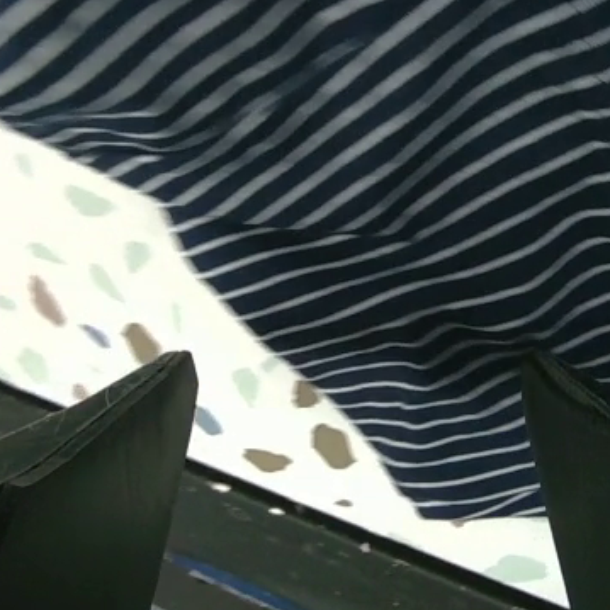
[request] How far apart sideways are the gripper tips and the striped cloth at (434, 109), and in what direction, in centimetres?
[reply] 1.5 cm right
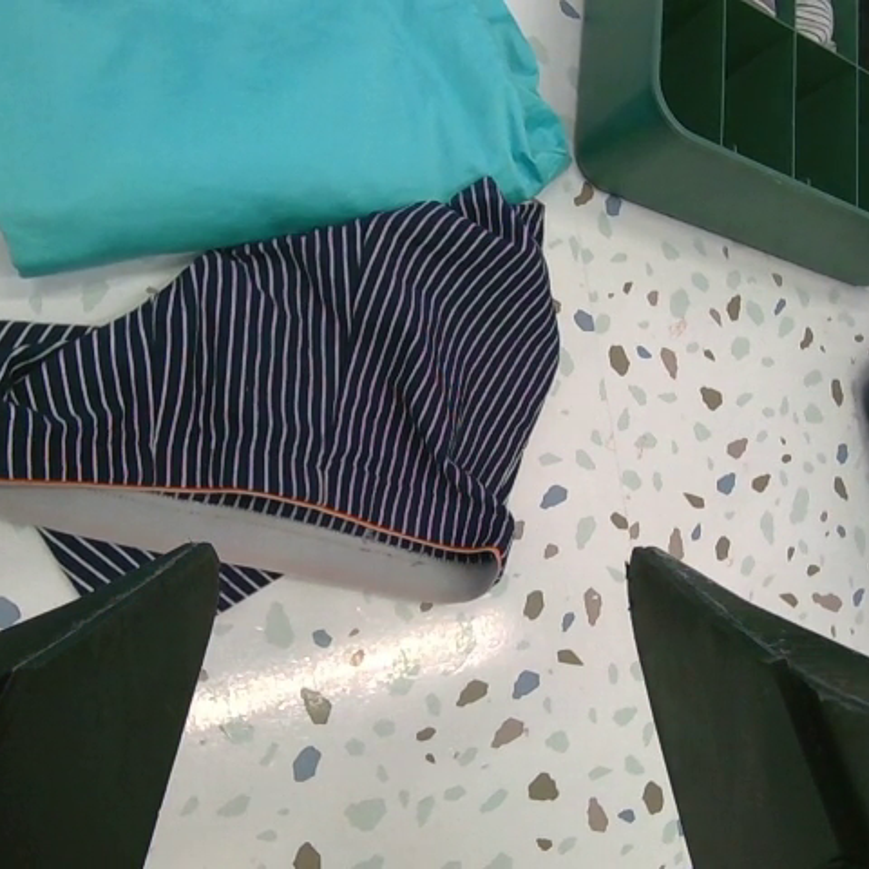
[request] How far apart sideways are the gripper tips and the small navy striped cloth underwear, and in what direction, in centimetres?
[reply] 4.5 cm left
